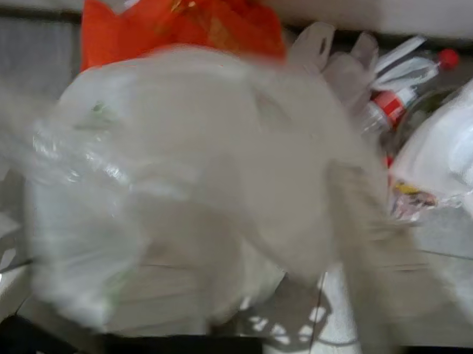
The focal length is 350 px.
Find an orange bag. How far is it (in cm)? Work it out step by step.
Pixel: (227, 23)
Edges: (81, 33), (280, 24)
Size in the image = sqrt((280 - 81)^2 + (33 - 24)^2) = 199 px
Physical size ≈ 23.8 cm
Distance = focal length * physical size / size in the image = 350 * 23.8 / 199 = 41.9 cm
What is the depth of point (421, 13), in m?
0.50
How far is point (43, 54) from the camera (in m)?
0.75
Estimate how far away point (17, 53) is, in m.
0.76
